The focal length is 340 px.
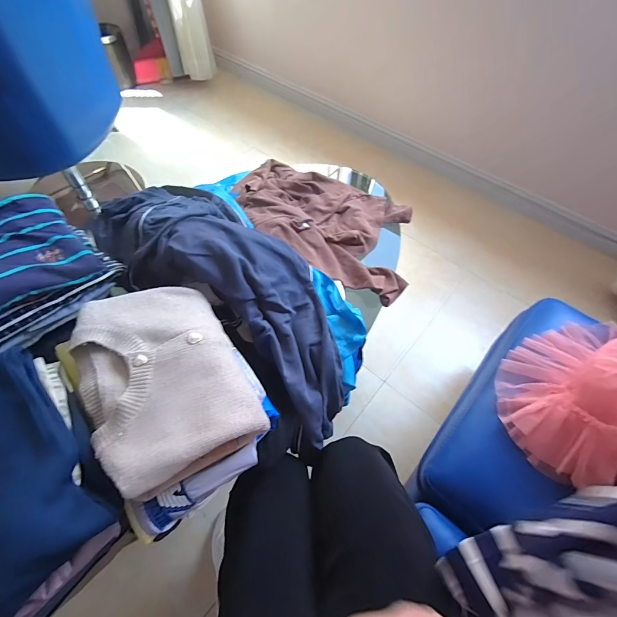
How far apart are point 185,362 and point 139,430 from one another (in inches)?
3.56

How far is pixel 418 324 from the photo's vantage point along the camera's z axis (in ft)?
3.800

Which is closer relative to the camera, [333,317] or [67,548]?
[67,548]

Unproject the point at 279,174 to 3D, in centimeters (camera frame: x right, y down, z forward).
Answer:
(-7.5, -35.2, 88.1)

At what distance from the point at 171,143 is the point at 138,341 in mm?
1538

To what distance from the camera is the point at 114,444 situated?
36.7 cm

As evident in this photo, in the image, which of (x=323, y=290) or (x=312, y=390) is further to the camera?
(x=323, y=290)

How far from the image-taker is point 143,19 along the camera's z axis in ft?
6.178

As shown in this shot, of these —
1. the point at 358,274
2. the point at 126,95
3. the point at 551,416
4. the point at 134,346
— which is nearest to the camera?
the point at 134,346

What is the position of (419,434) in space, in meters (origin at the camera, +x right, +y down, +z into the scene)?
(0.324, 0.367, 0.979)

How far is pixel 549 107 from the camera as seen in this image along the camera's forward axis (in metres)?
1.590

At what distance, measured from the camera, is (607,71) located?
1.303 metres

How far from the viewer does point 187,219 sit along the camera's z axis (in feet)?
1.831

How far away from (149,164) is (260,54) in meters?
1.117

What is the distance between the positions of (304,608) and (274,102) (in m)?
2.206

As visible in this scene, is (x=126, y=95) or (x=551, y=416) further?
(x=126, y=95)

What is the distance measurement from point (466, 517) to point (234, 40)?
2.521 meters

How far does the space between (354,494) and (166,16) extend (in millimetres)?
2273

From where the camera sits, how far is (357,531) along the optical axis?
49.1cm

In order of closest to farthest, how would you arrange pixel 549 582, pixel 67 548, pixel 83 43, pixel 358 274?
pixel 549 582
pixel 67 548
pixel 358 274
pixel 83 43

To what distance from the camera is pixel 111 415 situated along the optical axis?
0.388 m

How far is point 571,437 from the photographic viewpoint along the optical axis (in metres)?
0.503

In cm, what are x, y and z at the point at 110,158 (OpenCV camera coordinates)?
(-94.4, -71.5, 160.0)
